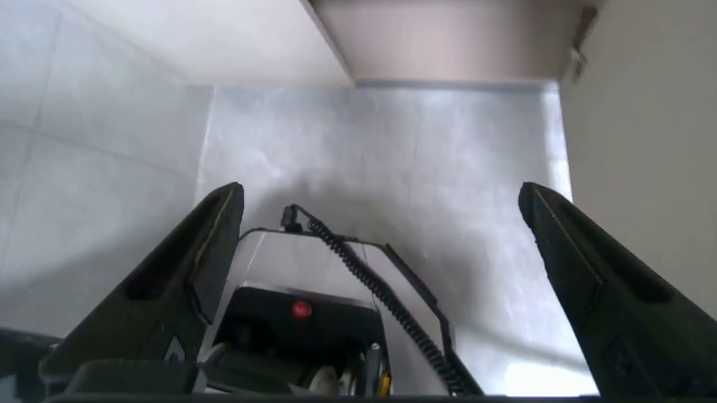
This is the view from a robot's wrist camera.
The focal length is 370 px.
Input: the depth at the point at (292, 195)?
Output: 87.6 cm
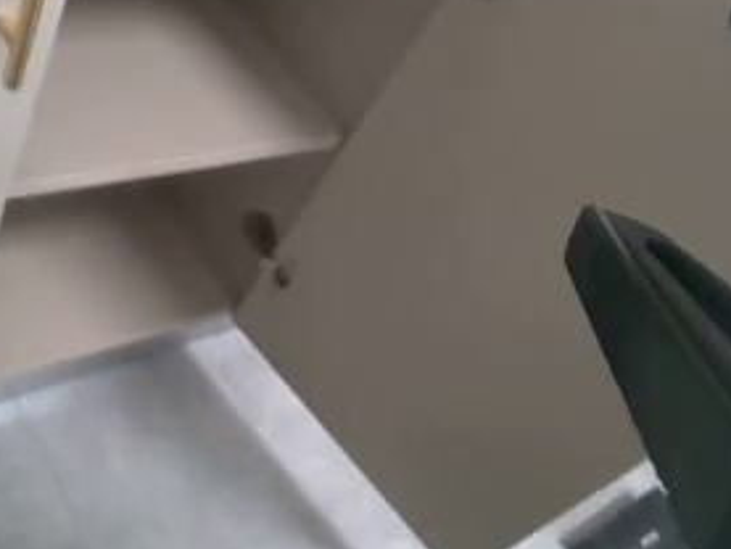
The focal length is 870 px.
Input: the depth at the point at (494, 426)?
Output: 85.1 cm
